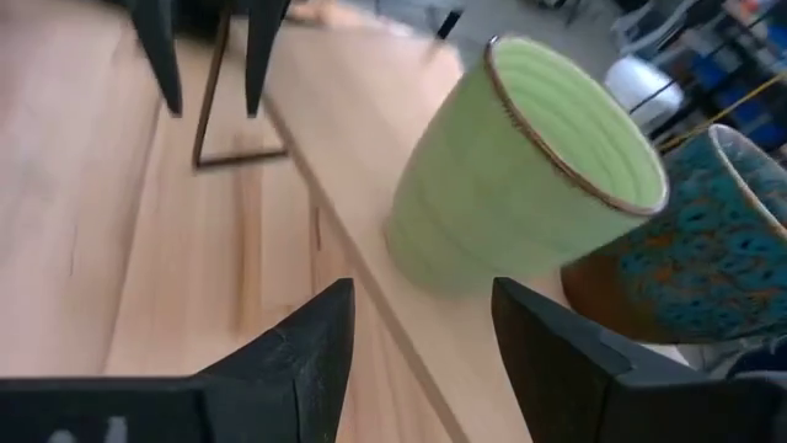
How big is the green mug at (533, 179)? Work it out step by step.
Actual size ≈ 12.1 cm
Edge pixels: (446, 292), (603, 90)
Apparent size = √((603 - 446)² + (292 - 90)²) = 256 px
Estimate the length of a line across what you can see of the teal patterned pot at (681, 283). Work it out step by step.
Actual size ≈ 9.8 cm
Edge pixels: (674, 151), (674, 341)
Apparent size = 341 - 151 = 190 px
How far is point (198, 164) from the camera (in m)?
0.34
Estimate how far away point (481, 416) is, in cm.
18.2
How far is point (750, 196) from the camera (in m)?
0.16
